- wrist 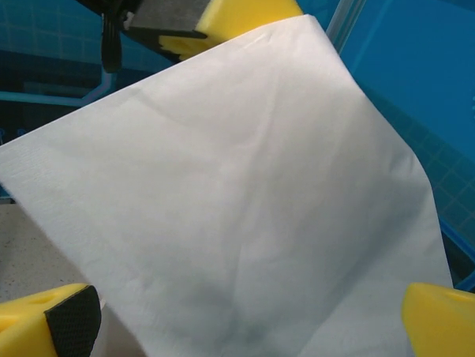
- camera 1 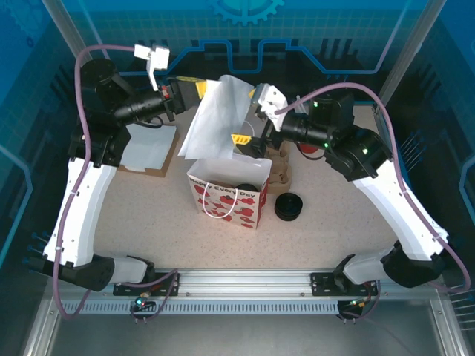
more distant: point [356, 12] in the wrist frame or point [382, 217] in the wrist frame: Point [356, 12] in the wrist frame.
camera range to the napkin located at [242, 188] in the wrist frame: 0.11 m.
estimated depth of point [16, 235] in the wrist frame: 0.60 m.
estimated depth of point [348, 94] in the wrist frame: 0.10 m.
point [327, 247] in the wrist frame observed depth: 0.12 m.
